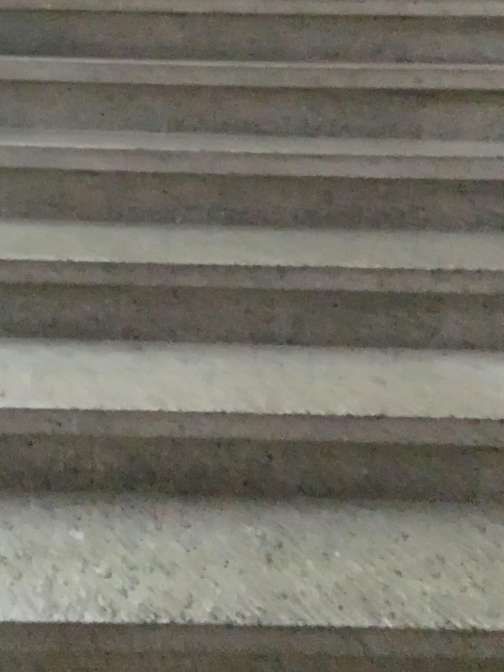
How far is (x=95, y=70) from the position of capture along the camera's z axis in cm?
224

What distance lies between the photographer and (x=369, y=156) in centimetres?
192

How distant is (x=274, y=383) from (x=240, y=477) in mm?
163

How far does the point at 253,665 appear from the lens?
1188 millimetres

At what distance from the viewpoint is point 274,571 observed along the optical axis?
49.3 inches

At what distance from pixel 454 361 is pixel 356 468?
0.96 feet

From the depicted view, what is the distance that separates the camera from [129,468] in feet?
4.78

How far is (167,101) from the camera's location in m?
2.21

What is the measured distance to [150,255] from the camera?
1684 mm

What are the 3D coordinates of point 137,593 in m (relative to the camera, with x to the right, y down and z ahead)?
(-0.15, 0.34, 1.20)

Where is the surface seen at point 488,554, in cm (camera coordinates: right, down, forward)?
(34, 31, 131)

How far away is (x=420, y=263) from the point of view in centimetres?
167

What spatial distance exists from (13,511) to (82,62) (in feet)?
4.20

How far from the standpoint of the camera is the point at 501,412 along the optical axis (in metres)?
1.41

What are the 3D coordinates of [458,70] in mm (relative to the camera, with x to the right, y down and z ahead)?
(478, -612, 2119)

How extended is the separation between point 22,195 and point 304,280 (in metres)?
0.68
